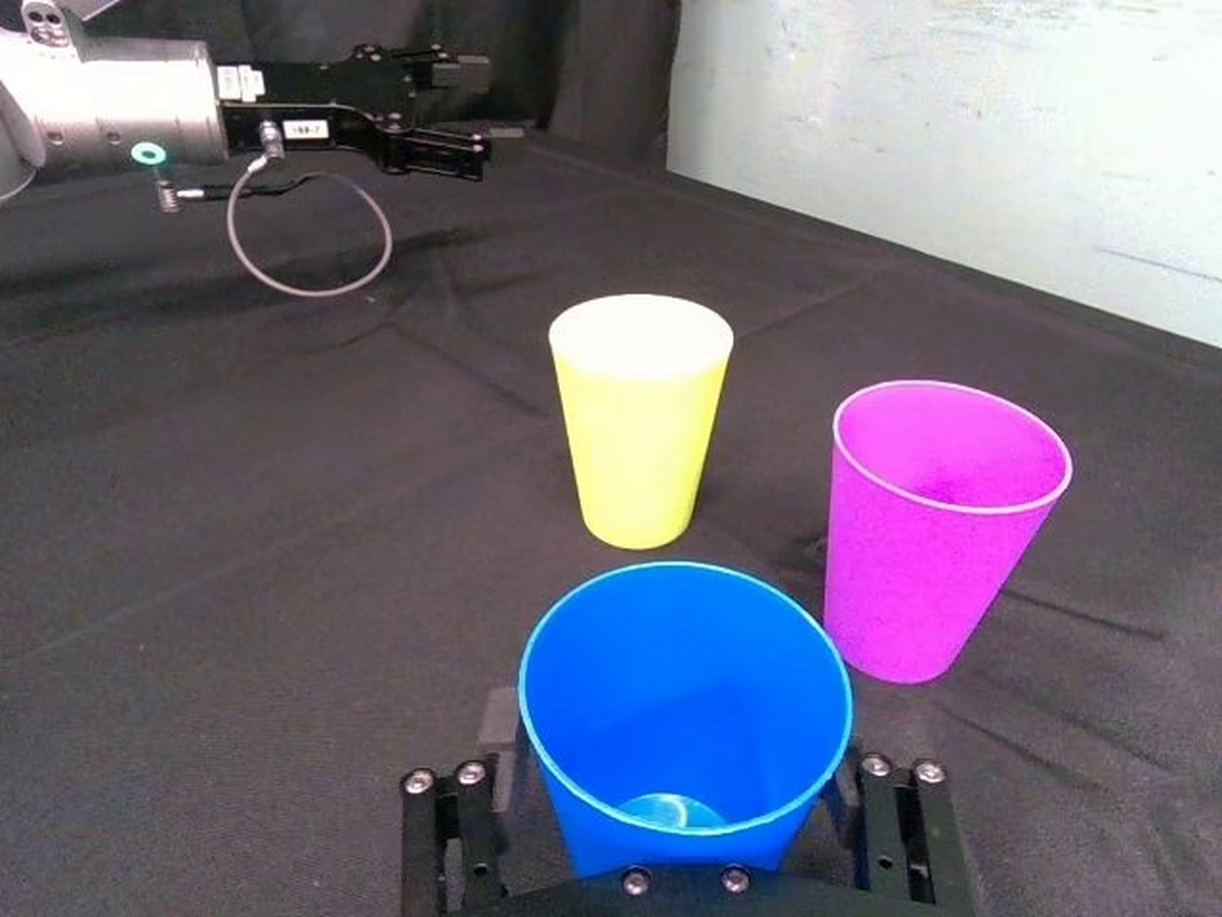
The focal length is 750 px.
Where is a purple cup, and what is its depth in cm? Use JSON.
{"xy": [948, 476], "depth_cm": 24.4}
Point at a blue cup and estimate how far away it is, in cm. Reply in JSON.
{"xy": [684, 696], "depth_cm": 18.3}
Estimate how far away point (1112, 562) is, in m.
0.289
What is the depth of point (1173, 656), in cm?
25.1
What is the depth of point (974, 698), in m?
0.238
